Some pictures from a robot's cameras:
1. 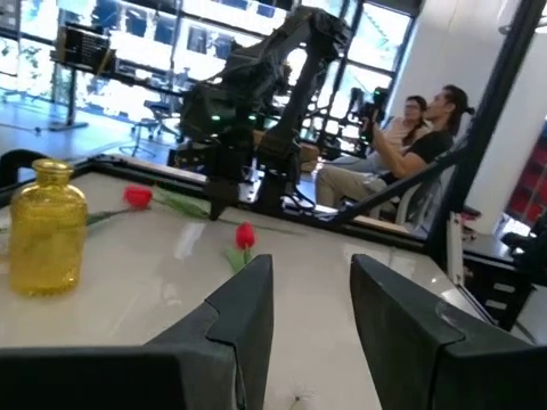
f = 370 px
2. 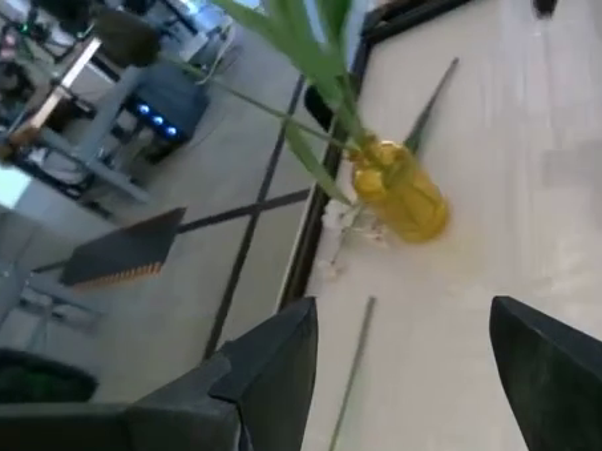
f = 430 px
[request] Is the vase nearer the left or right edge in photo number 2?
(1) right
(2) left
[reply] (1) right
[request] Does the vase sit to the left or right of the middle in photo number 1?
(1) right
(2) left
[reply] (2) left
